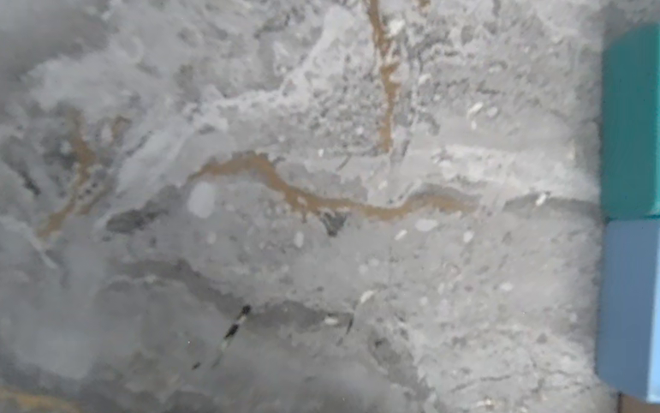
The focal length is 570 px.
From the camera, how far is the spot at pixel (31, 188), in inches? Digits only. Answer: 3.6
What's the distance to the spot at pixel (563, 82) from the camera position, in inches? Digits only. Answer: 4.0
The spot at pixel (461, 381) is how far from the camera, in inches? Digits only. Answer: 3.9
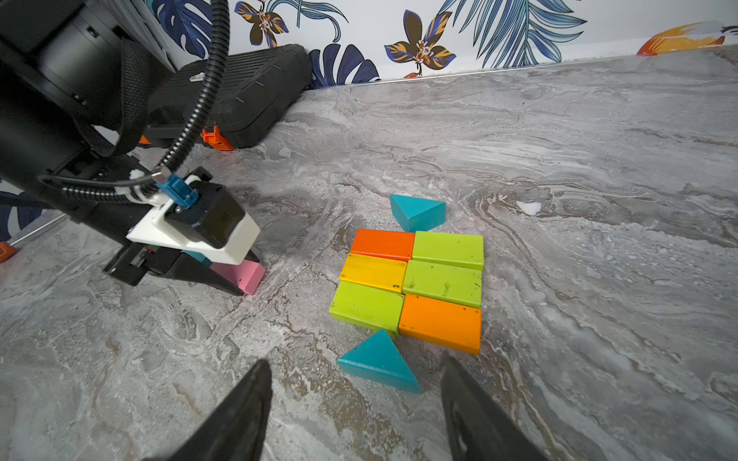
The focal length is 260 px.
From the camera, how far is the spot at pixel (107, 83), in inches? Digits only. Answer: 5.8
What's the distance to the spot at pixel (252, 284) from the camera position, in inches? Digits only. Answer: 10.4
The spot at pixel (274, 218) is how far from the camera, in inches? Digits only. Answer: 13.1
